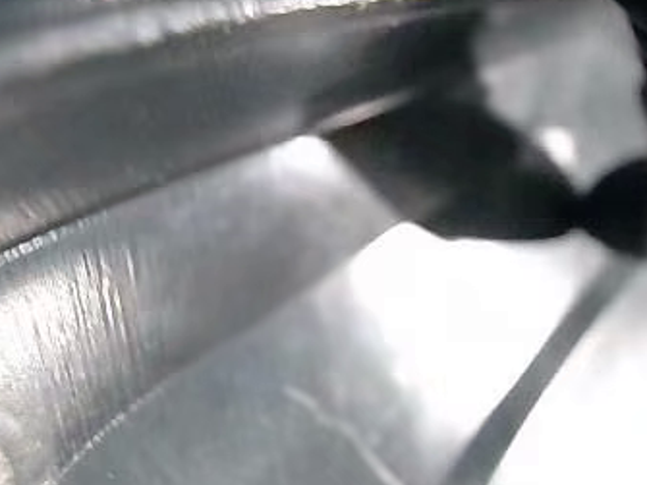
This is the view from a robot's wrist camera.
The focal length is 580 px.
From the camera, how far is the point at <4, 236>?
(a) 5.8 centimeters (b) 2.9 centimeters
a
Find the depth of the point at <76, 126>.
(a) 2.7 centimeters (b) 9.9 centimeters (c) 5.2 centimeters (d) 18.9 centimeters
c
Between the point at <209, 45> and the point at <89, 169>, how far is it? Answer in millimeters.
17 millimeters
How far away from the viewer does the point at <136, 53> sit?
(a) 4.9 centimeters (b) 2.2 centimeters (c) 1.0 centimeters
a
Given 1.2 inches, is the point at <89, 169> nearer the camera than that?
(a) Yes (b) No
b
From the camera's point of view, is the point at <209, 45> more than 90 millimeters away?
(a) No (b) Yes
a
